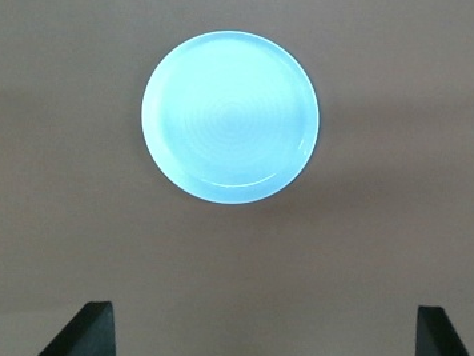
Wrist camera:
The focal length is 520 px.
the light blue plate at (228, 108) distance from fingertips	40.0 cm
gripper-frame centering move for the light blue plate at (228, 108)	6.6 cm left, 3.7 cm up
